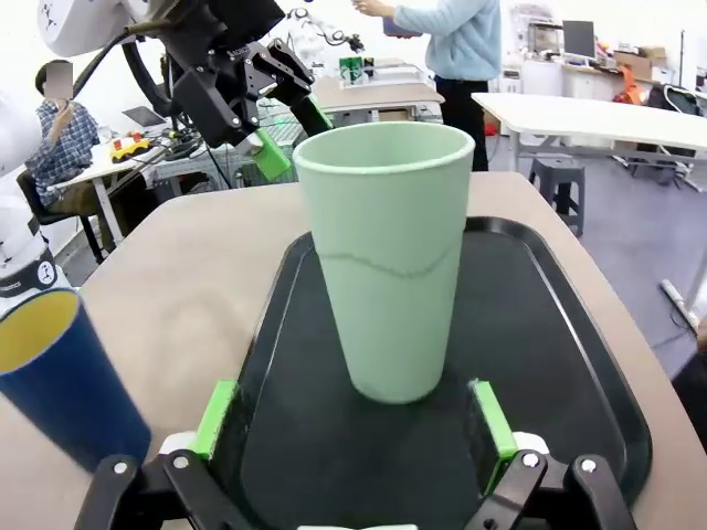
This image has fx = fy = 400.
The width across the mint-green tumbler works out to 74mm.
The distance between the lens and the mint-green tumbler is 161mm.
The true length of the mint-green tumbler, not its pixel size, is 170mm.
